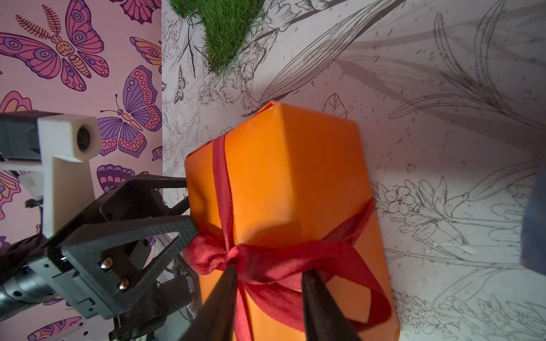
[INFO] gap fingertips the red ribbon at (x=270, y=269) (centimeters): 0.3
